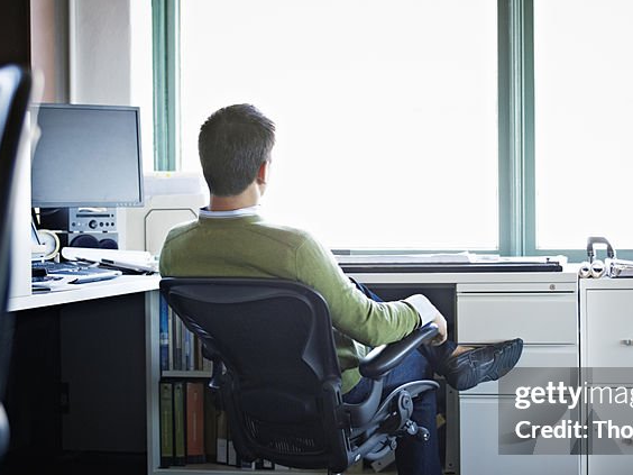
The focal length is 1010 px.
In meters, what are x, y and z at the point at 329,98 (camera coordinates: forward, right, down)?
(3.77, 0.05, -0.51)

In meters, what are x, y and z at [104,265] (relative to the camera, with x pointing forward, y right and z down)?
(3.07, -0.63, 0.08)

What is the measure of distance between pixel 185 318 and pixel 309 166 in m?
1.40

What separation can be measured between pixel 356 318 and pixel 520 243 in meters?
1.42

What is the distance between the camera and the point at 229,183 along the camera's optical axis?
2.47 m

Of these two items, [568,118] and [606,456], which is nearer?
[606,456]

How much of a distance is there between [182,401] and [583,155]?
164 centimetres

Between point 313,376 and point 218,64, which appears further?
point 218,64

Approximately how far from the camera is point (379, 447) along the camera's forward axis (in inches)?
101

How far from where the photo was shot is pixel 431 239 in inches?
146

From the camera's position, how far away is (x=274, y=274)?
2.35m

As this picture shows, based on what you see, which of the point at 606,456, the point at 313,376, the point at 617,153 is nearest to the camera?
the point at 313,376

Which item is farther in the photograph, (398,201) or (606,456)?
(398,201)

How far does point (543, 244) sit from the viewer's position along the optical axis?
3.62 meters

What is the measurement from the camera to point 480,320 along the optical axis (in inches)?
118

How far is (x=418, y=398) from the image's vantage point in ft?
9.08

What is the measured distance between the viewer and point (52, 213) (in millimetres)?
3262

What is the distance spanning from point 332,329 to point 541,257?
124 centimetres

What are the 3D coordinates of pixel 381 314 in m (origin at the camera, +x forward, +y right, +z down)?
(2.40, 0.15, 0.18)

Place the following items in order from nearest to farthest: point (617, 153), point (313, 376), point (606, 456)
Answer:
point (313, 376) < point (606, 456) < point (617, 153)

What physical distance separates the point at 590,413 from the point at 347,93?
1.50 meters

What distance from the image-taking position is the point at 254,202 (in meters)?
2.52

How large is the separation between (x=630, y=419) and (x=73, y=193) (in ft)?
5.92
